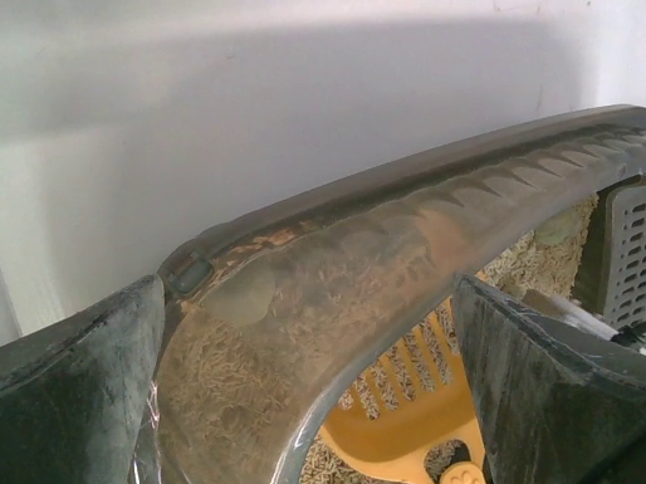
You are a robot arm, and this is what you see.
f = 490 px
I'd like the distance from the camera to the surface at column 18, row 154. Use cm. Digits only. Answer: 17.3
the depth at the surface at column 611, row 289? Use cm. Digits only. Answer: 32.2
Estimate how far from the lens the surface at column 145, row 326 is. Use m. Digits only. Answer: 0.132
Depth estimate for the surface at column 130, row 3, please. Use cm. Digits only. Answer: 17.7
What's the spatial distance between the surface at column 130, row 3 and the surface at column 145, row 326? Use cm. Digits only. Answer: 12.3
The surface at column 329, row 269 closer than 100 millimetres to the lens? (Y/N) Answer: N
